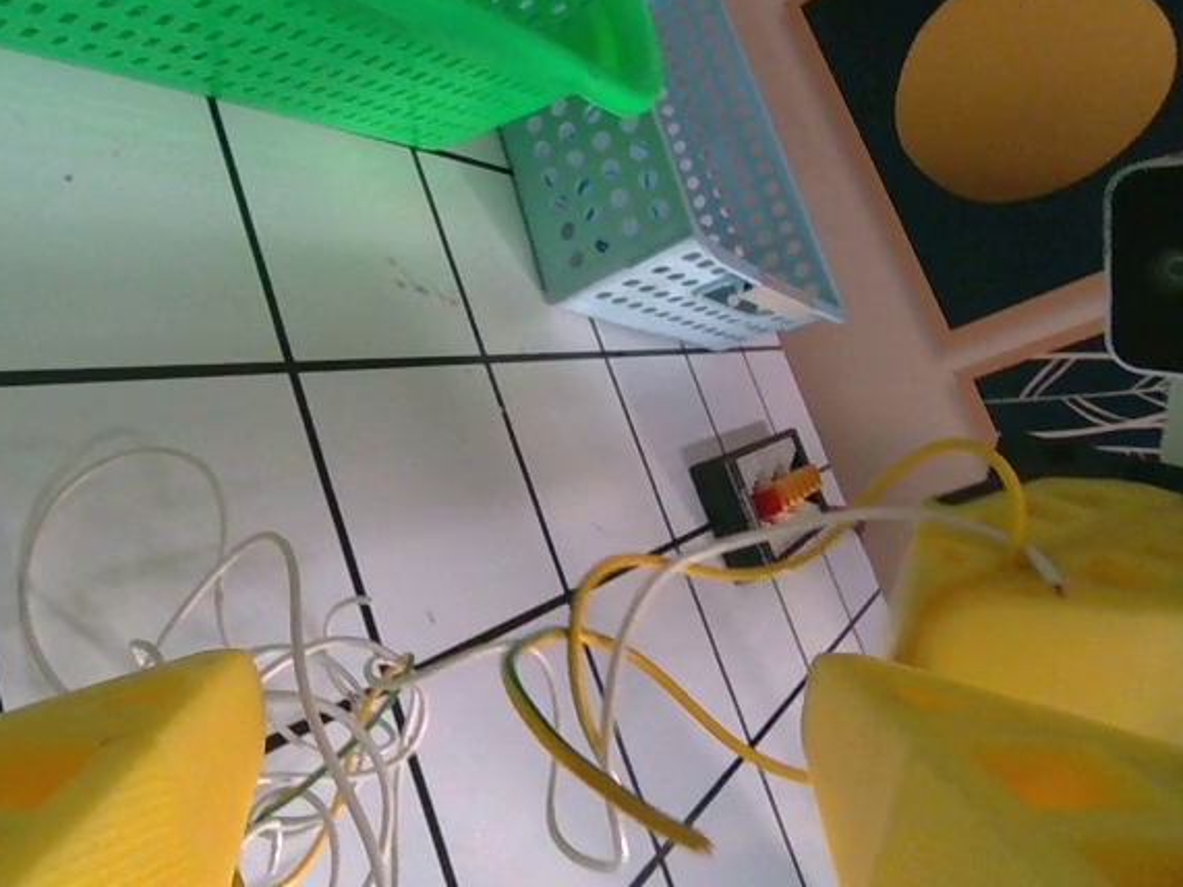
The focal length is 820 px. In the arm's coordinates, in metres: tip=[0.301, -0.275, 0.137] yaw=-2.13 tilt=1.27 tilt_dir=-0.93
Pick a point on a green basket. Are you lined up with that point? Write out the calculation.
Green basket: at (413, 17)
Where the gripper would land if lowered vertically: (36, 816)
Error right in the image: about -0.009 m, after correcting for the viewing angle (in raw pixels, the point is right of the landing spot)
Error up in the image: about 0.168 m
Image right, in the arm's axes = (cos(yaw), sin(yaw)) = (cos(-2.13), sin(-2.13)) = (-0.531, -0.848)
Image up, in the arm's axes = (-sin(yaw), cos(yaw)) = (0.848, -0.531)
Move = error right * image right + error up * image up = -0.009 * (-0.531, -0.848) + 0.168 * (0.848, -0.531) = (0.147, -0.082) m
Goal = tip + move = (0.301, -0.275) + (0.147, -0.082) = (0.448, -0.357) m
Distance to move = sqrt(0.147^2 + (-0.082)^2) = 0.168 m
Lined up (within 0.02 m)? 0.168 >= 0.02, so no
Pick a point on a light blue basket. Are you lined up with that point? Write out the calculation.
Light blue basket: at (668, 218)
Where the gripper would land if lowered vertically: (36, 816)
Error right in the image: about 0.146 m
Error up in the image: about 0.239 m
Image right, in the arm's axes = (cos(yaw), sin(yaw)) = (cos(-2.13), sin(-2.13)) = (-0.531, -0.848)
Image up, in the arm's axes = (-sin(yaw), cos(yaw)) = (0.848, -0.531)
Move = error right * image right + error up * image up = 0.146 * (-0.531, -0.848) + 0.239 * (0.848, -0.531) = (0.125, -0.251) m
Goal = tip + move = (0.301, -0.275) + (0.125, -0.251) = (0.426, -0.526) m
Distance to move = sqrt(0.125^2 + (-0.251)^2) = 0.280 m
Lined up (within 0.02 m)? 0.280 >= 0.02, so no
